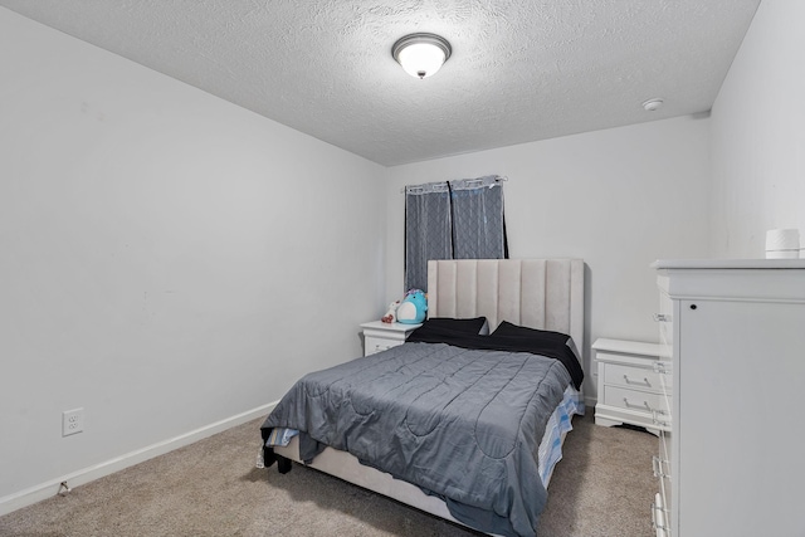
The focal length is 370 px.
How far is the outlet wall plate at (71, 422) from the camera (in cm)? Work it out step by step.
Endpoints: (72, 409), (72, 435)
Actual size: about 13.7 cm
Apparent size = 435 - 409 = 26 px
Depth = focal length * actual size / apparent size = 370 * 13.7 / 26 = 195.0 cm
